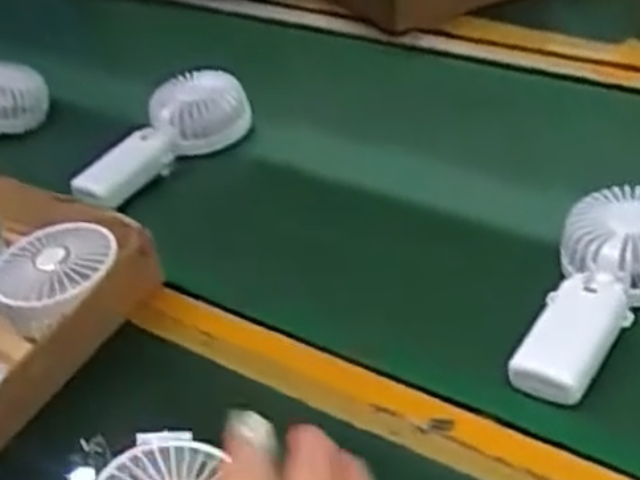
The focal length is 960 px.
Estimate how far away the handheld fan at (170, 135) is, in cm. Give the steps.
Edges: (69, 183), (244, 88)
Actual size ≈ 17.2 cm
Size in the image = √((244 - 69)² + (183 - 88)²) = 199 px
Distance from the camera = focal length × actual size / size in the image = 960 × 17.2 / 199 = 83.0 cm
